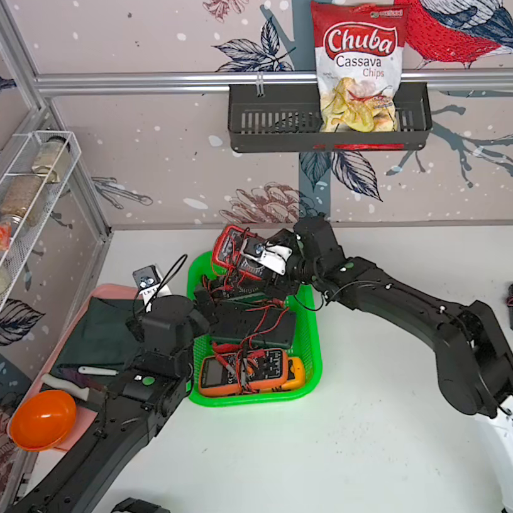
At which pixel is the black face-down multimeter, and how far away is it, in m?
(259, 322), 0.918 m
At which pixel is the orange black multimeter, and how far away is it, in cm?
(249, 370), 86.5 cm
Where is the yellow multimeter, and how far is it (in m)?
(295, 380), 0.893 m
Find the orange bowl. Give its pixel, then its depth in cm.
(40, 420), 85.8 cm
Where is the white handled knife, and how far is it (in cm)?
(66, 386), 91.6 cm
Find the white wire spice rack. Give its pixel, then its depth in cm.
(34, 166), 85.2 cm
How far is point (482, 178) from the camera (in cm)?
119.9
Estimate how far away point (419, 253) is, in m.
1.181
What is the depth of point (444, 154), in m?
1.145
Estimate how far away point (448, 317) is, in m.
0.610
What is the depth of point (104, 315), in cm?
102.9
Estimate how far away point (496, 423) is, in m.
0.603
